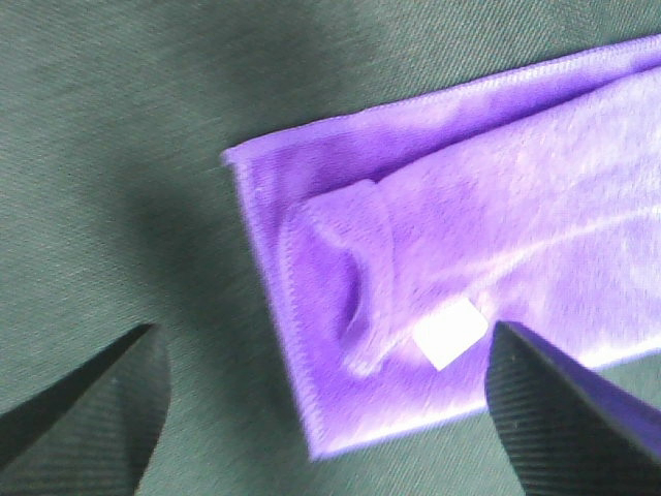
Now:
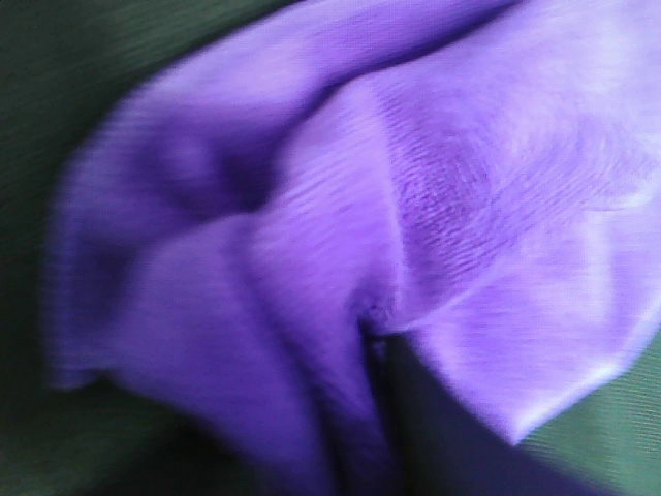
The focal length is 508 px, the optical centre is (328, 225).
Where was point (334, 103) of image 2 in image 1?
[465, 143]
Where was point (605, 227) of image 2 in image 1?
[658, 233]
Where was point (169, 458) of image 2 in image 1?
on the gripper
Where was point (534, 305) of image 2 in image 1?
[596, 274]
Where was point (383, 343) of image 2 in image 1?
on the gripper
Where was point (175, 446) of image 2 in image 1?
on the gripper
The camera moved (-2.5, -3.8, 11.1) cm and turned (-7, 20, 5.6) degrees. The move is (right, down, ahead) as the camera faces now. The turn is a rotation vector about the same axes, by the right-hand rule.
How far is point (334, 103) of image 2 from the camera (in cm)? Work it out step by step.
Match in image 1: (465, 143)
Lens distortion: small
Without the rotation = (465, 143) rotated by (7, -20, -5.6) degrees = (274, 76)
Shift in x = 274 - 334 = -60 px
Pixels from centre = 274 - 328 = -54 px
Depth = (focal length * move right - pixels from centre * move ahead) / shift = (508 * (-2.5) - (-54) * 11.1) / (-60) = (-1270 - (-599.4)) / (-60) = -670.6 / (-60) = 11.2 cm
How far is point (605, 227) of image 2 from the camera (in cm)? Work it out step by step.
Match in image 1: (658, 233)
Lens distortion: small
Without the rotation = (658, 233) rotated by (7, -20, -5.6) degrees = (444, 153)
Shift in x = 444 - 605 = -161 px
Pixels from centre = 444 - 328 = 116 px
Depth = (focal length * move right - pixels from centre * move ahead) / shift = (508 * (-2.5) - 116 * 11.1) / (-161) = (-1270 - 1287.6) / (-161) = -2557.6 / (-161) = 15.9 cm
